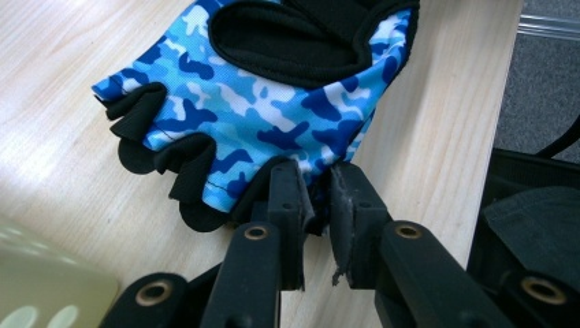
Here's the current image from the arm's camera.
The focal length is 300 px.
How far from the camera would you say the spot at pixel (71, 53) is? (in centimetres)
19.1 centimetres from the camera.
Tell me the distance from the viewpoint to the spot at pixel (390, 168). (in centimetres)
12.6 centimetres.
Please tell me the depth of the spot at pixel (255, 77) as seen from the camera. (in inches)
Somewhere near 3.4 inches.
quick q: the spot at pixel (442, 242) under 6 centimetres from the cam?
Nope.
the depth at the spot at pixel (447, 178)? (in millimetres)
It's roughly 121 millimetres from the lens.
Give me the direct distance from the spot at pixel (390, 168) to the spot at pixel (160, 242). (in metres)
My estimate is 0.103 metres.
